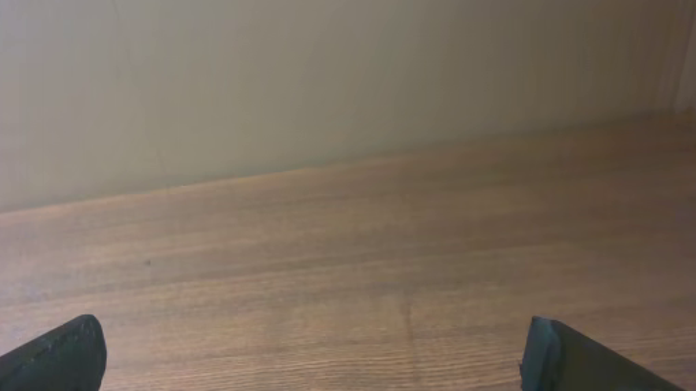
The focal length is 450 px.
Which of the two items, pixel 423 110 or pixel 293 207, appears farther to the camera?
pixel 423 110

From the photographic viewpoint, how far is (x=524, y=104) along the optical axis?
61.1cm

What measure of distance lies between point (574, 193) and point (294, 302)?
0.312 metres

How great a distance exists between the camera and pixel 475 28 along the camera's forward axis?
55.8cm

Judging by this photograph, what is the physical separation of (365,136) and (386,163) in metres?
0.051

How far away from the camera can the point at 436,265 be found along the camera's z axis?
40.2cm

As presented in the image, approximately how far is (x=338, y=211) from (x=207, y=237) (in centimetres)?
15.0

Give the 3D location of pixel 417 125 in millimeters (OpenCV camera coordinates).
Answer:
(95, -97, 614)

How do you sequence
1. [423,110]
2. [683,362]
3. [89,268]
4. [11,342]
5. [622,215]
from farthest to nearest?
1. [423,110]
2. [89,268]
3. [622,215]
4. [11,342]
5. [683,362]

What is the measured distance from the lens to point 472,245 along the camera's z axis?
1.381ft

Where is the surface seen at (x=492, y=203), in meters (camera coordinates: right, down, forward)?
(0.153, 0.008, 0.480)

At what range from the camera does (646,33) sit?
1.892ft

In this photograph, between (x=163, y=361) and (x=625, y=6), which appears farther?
(x=625, y=6)

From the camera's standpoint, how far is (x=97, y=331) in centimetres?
9.1

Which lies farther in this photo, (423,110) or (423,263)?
(423,110)

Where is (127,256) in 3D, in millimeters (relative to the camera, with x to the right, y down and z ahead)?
(-243, 67, 478)

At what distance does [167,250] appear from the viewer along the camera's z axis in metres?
0.479

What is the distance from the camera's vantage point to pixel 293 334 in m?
0.351

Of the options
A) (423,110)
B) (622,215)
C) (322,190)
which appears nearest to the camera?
(622,215)

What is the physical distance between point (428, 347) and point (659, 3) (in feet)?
1.752

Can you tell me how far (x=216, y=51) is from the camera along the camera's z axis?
21.53 inches

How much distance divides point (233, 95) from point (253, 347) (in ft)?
1.153

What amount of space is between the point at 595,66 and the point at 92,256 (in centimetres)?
66.8
